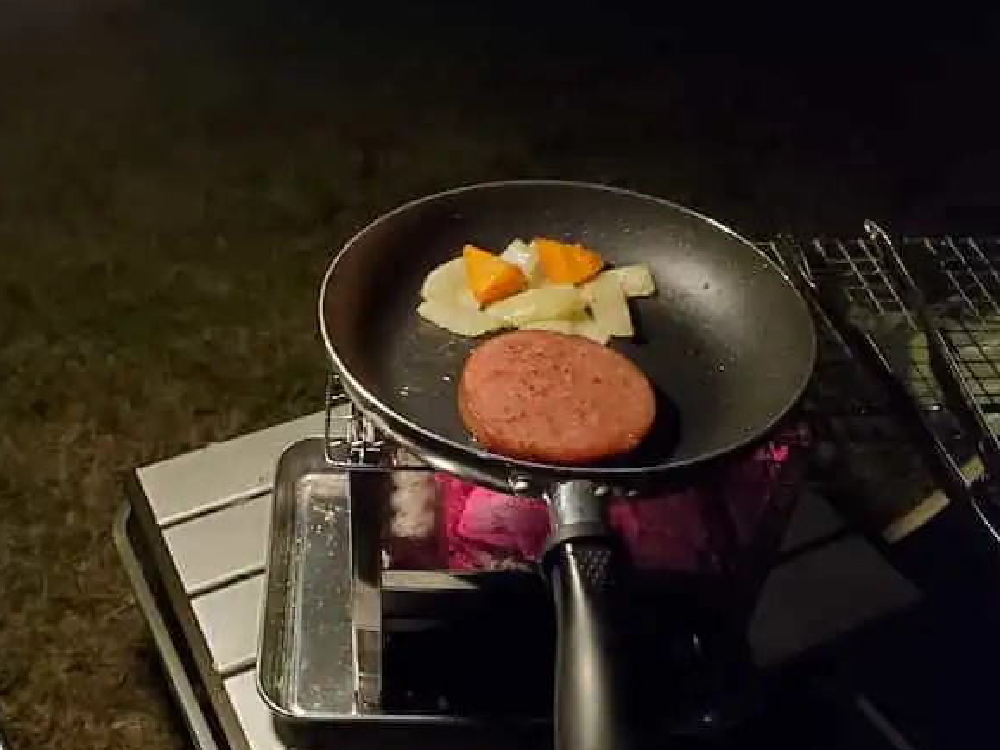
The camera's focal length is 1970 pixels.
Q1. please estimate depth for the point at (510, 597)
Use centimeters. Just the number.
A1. 83.6

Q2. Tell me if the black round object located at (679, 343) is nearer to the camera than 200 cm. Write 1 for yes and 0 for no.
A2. 1

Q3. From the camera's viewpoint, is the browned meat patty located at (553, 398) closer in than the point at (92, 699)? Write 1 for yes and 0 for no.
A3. 1

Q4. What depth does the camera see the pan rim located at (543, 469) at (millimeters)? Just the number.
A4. 758

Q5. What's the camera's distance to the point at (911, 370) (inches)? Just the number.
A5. 36.0

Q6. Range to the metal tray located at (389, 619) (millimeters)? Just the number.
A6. 858

